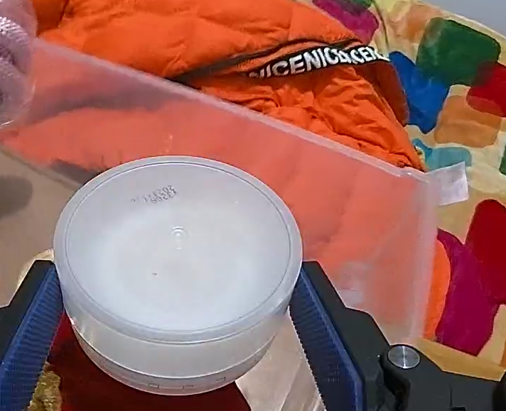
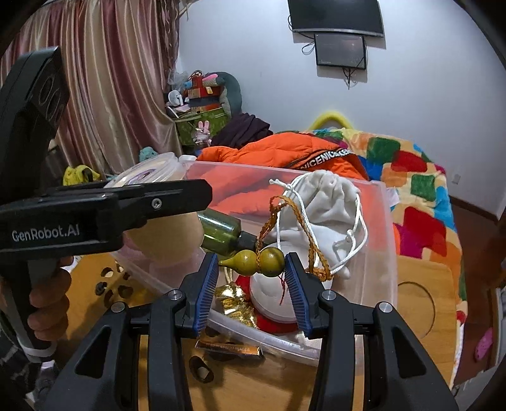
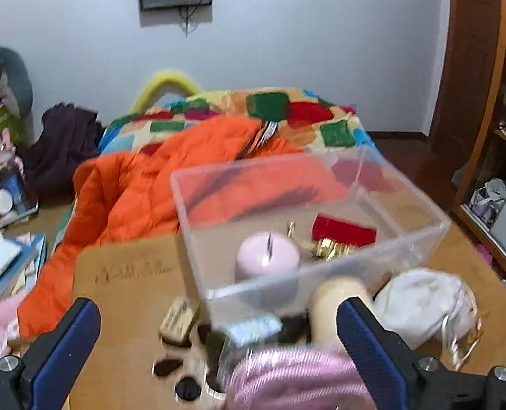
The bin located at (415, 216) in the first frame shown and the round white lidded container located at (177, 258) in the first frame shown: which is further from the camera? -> The bin
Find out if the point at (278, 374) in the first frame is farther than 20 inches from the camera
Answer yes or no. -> No
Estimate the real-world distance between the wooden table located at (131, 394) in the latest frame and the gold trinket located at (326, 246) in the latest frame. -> 9 inches
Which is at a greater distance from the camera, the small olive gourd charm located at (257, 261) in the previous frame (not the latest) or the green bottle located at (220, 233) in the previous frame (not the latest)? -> The green bottle
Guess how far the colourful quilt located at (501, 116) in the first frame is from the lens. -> 24 inches
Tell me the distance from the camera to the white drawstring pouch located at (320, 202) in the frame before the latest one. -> 6 inches
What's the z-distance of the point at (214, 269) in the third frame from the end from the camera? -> 4 inches
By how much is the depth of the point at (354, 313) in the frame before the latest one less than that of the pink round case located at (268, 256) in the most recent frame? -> 8 inches
